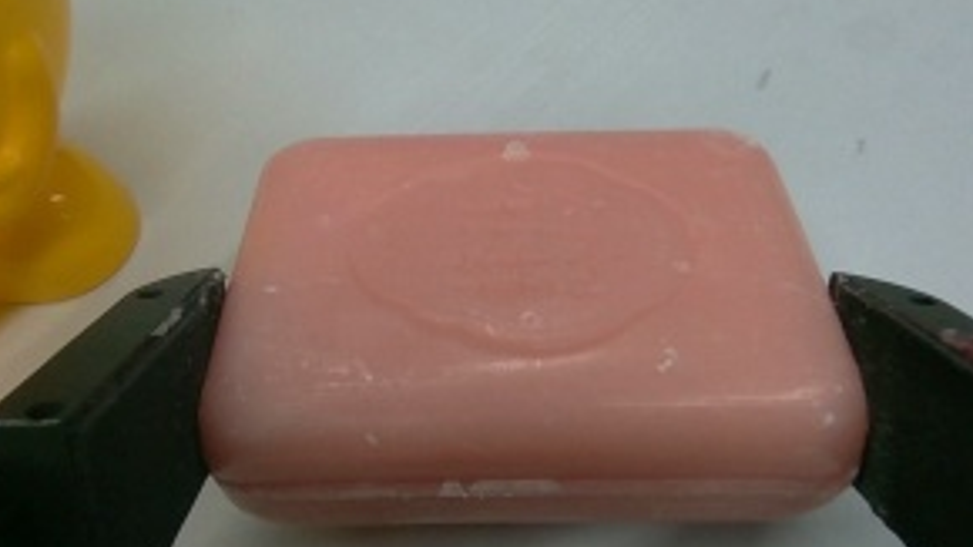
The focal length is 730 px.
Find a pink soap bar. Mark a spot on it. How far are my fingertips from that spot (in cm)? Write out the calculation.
Where the fingertips would meet: at (512, 317), depth ≈ 11.4 cm
Pink soap bar: at (531, 340), depth ≈ 7.9 cm
Ahead = object depth − fingertip depth = 7.9 − 11.4 = -3.5 cm
Right of the fingertips ≈ -0.1 cm
Down from the fingertips ≈ 0.0 cm
Total distance = √(ahead² + right² + down²) = √((-3.5)² + (-0.1)² + 0.0²) = 3.5 cm
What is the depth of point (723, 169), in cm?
9.3
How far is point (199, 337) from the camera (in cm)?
8.1
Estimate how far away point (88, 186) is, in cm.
13.0
